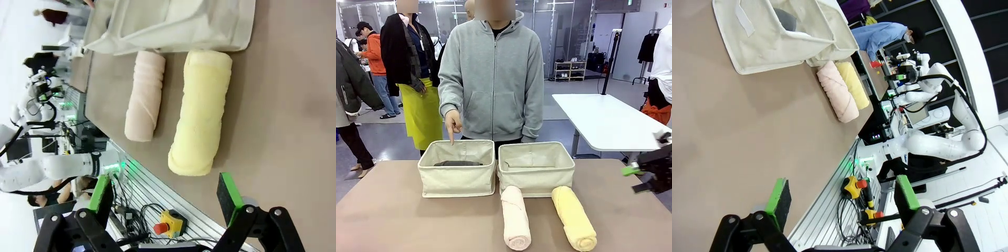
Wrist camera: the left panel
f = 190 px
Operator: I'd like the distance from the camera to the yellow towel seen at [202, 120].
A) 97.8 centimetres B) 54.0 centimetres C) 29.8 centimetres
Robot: C
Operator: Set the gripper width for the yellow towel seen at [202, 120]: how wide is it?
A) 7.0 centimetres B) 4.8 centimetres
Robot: A
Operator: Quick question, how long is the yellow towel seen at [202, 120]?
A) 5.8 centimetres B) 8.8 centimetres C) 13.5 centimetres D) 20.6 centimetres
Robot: D
